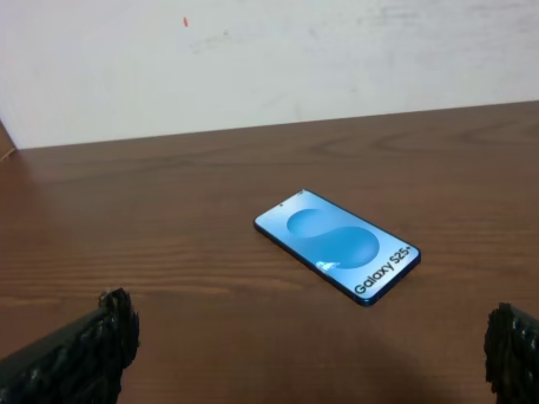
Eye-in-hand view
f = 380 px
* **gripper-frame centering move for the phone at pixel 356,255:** right: 4.0 centimeters, down: 12.4 centimeters
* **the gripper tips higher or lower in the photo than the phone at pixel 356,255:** lower
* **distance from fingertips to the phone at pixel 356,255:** 24.2 centimeters
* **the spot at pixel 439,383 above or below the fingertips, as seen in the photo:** below
